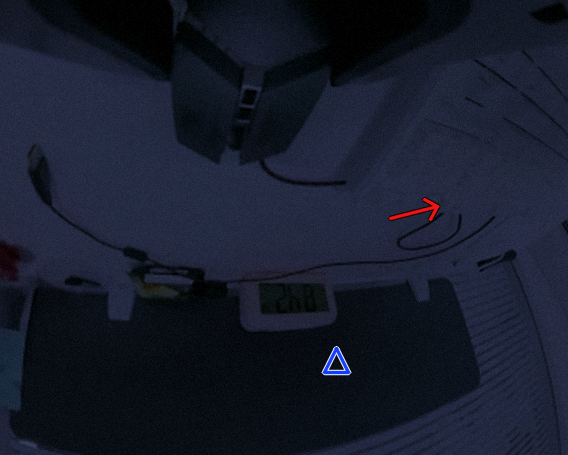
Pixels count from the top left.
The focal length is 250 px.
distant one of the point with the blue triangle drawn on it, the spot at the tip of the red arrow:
the point with the blue triangle drawn on it
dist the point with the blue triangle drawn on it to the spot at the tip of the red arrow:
30 centimetres
